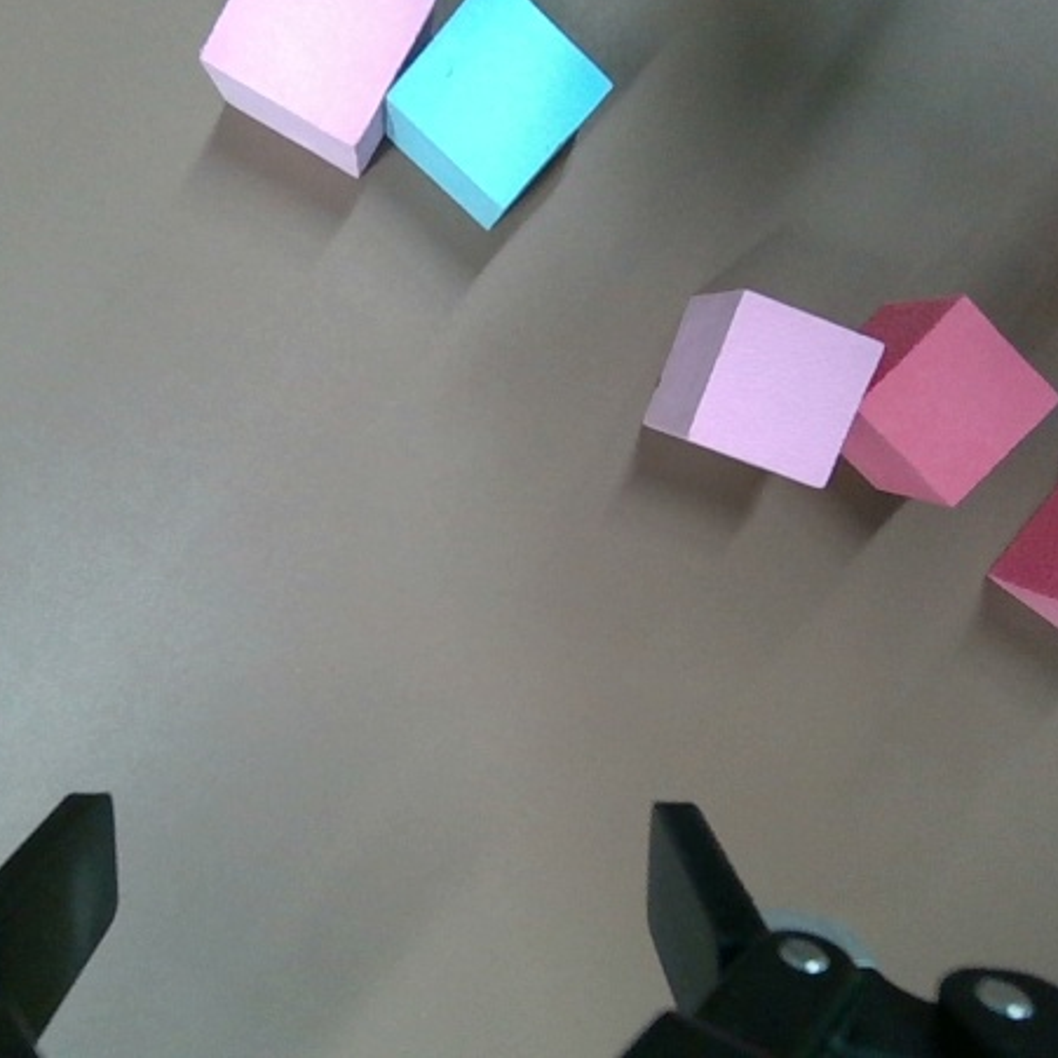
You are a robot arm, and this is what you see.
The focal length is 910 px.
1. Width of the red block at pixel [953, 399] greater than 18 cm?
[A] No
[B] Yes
[A] No
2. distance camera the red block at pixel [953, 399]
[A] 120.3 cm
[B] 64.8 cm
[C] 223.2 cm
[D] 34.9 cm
[D] 34.9 cm
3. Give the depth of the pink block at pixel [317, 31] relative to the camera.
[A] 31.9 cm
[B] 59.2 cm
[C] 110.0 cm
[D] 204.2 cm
[A] 31.9 cm
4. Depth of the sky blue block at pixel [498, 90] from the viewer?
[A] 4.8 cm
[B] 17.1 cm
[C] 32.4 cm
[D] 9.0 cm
[C] 32.4 cm
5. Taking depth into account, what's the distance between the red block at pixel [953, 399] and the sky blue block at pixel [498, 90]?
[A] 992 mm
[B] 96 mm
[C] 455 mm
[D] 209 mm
[D] 209 mm
